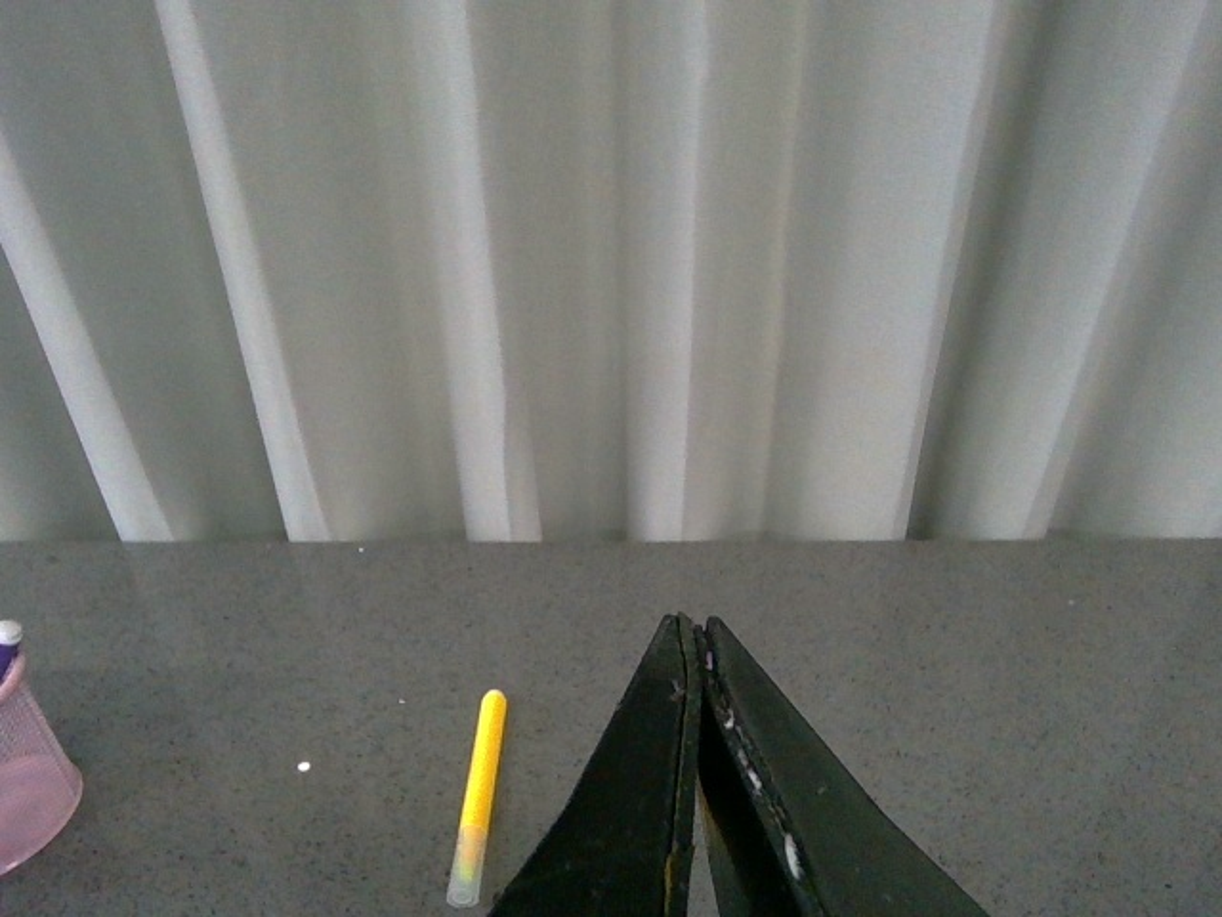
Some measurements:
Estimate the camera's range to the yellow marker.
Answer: 39.8 cm.
